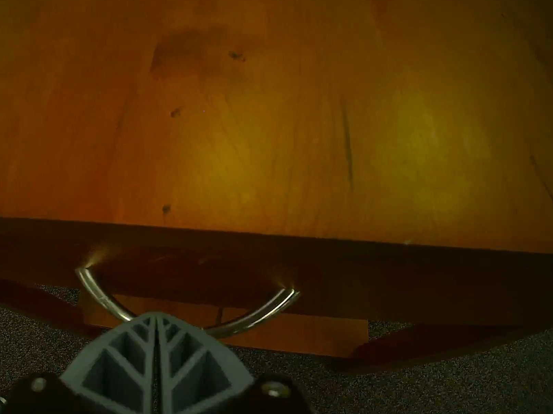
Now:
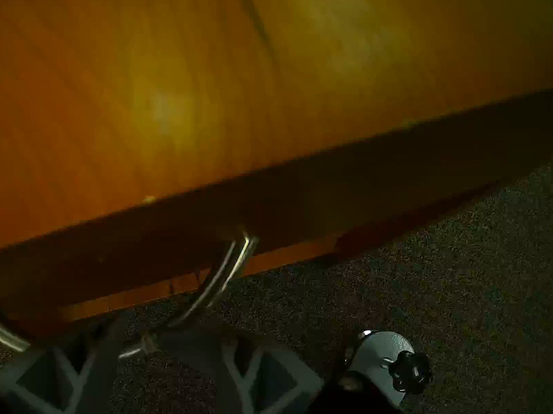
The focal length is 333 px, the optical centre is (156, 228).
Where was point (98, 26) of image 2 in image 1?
[265, 133]
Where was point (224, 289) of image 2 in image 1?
[265, 318]
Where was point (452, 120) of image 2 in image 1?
[436, 249]
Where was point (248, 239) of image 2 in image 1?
[293, 291]
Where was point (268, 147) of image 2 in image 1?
[334, 229]
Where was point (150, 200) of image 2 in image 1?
[267, 233]
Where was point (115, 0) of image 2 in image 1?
[278, 122]
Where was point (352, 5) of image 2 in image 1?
[404, 172]
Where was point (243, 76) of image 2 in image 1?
[334, 190]
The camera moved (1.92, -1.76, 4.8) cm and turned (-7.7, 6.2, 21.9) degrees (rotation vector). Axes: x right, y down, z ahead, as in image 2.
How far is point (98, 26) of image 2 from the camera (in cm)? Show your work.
Match in image 1: (265, 133)
Lens distortion: too large to triangulate
Depth ~ 6.1 cm
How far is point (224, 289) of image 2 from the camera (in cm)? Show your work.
Match in image 1: (265, 318)
Lens distortion: small
With the camera's turn undone = (265, 318) rotated by (7.7, -6.2, -21.9) degrees = (241, 233)
Shift in y = 233 - 289 = -56 px
Pixels from centre = 233 - 228 = 5 px
Depth = (focal length * move down - pixels from centre * move ahead) / shift = (333 * (-1.76) - 5 * 4.8) / (-56) = (-586.08 - 24) / (-56) = -610.08 / (-56) = 10.9 cm
